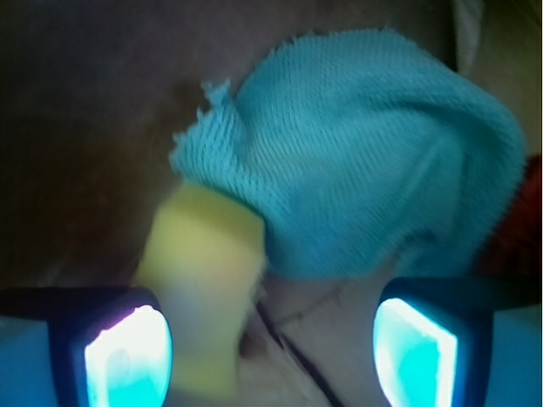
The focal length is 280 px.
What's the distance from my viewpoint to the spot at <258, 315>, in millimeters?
103 mm
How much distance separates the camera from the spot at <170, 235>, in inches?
2.7 in
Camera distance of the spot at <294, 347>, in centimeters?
10.3 cm
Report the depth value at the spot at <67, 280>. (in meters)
0.099 m
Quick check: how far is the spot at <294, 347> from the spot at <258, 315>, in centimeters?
1.8 cm
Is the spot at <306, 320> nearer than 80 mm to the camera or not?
No
